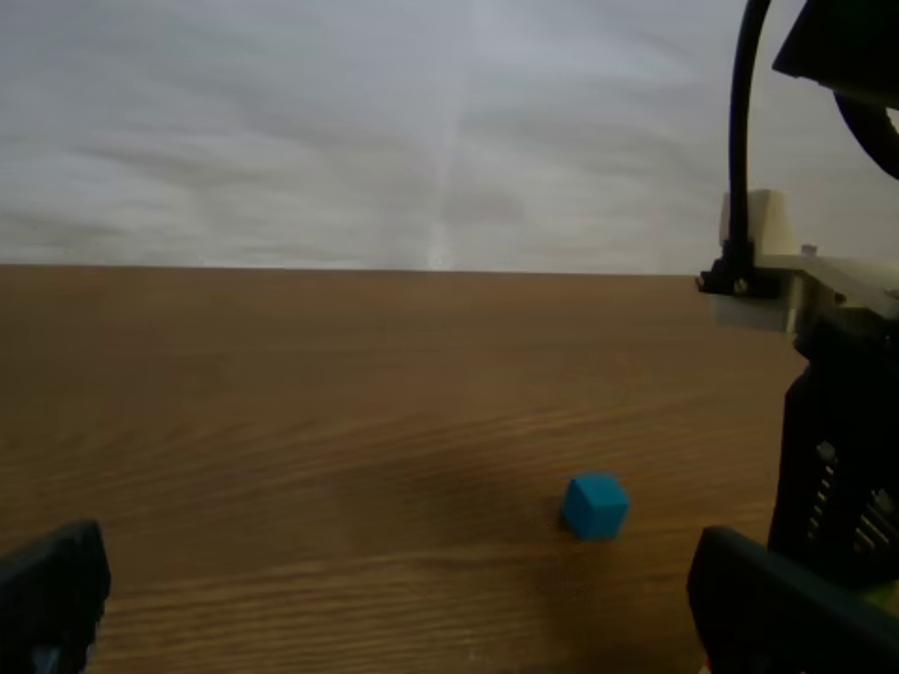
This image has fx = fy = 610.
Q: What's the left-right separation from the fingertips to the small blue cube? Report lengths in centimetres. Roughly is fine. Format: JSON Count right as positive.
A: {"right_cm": 11}
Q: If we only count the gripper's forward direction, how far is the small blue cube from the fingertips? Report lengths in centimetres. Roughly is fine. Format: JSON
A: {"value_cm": 21}
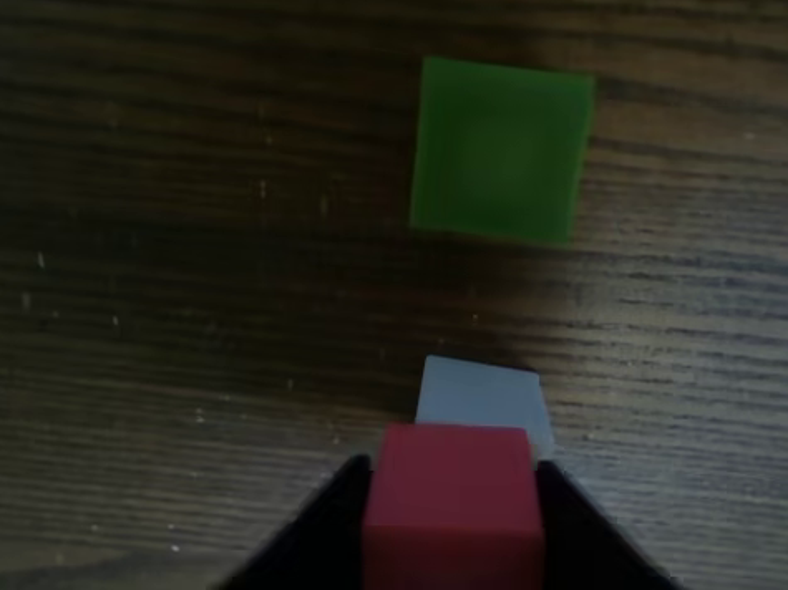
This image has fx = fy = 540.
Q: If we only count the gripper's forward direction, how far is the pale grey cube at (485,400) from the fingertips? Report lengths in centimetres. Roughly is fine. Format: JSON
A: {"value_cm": 2}
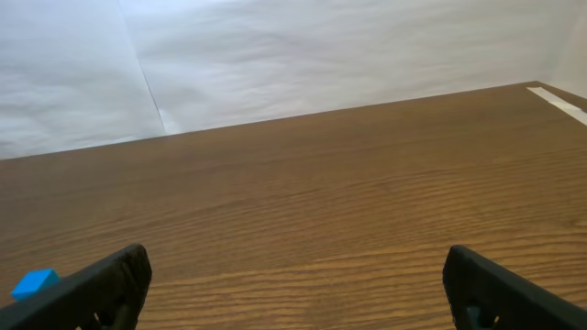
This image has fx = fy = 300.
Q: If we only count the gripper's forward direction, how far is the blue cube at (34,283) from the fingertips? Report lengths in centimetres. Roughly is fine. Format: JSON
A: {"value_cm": 13}
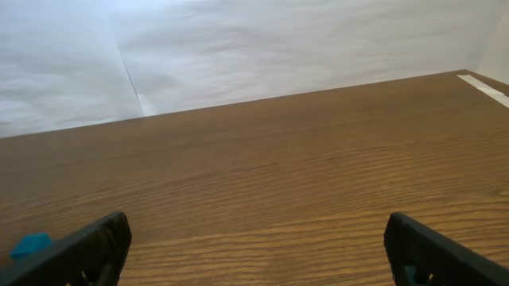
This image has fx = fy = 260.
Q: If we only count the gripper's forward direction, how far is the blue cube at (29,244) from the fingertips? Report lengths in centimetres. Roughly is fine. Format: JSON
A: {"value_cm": 13}
